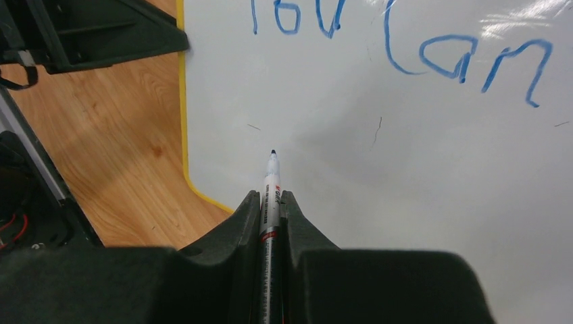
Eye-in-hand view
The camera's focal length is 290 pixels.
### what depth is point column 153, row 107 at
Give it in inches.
15.2 in.

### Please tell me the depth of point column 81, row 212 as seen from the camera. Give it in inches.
14.0 in.

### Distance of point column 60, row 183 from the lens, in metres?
0.370 m.

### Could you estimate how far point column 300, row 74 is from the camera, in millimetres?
187 mm.

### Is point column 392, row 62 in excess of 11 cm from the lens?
Yes.

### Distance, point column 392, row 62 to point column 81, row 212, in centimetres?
38.6 cm.

